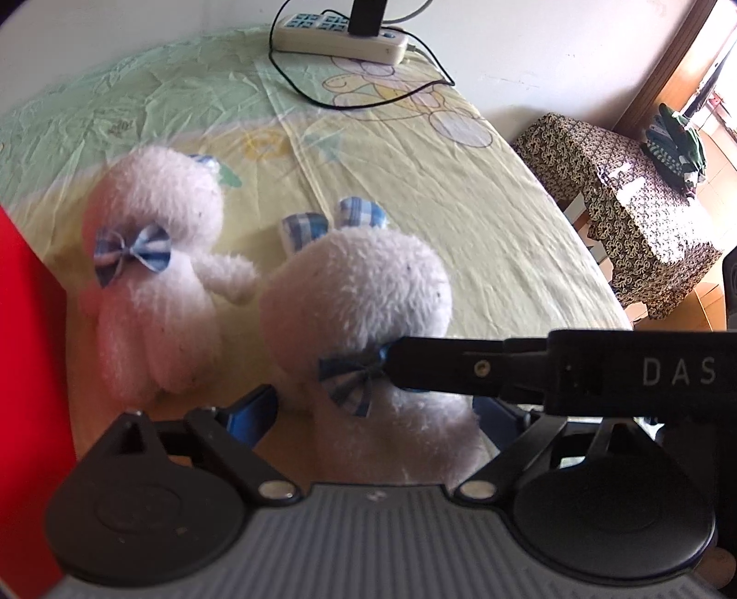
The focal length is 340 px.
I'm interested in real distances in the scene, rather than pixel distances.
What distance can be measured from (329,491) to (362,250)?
81 millimetres

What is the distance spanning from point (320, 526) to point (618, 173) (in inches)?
36.04

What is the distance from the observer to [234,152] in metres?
0.227

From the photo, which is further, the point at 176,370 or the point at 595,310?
the point at 595,310

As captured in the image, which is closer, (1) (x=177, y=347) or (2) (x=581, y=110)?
(1) (x=177, y=347)

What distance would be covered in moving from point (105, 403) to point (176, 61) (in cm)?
41.2

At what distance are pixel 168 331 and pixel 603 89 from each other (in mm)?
1141

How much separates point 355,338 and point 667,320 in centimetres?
155.7

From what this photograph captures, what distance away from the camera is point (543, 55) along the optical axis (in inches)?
22.22

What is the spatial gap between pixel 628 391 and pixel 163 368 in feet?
0.523

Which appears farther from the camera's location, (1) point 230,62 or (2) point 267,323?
(1) point 230,62

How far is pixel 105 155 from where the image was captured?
204 millimetres

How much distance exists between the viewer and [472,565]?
1.60 inches

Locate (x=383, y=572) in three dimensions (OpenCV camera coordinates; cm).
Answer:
(0.0, 4.0, 4.0)

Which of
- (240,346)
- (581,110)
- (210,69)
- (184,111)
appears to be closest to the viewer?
(240,346)

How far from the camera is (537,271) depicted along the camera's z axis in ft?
0.758

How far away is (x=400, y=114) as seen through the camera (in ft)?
0.959

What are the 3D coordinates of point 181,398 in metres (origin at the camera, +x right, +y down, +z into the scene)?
(-0.097, 0.045, 0.143)

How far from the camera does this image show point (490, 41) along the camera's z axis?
1.686 ft

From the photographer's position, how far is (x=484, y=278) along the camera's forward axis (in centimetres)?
21.6

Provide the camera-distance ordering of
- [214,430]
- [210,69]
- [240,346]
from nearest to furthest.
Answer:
[214,430] → [240,346] → [210,69]

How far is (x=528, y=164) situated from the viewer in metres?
0.826

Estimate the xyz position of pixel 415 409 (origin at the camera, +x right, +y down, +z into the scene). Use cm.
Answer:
(1.3, 3.7, 11.7)
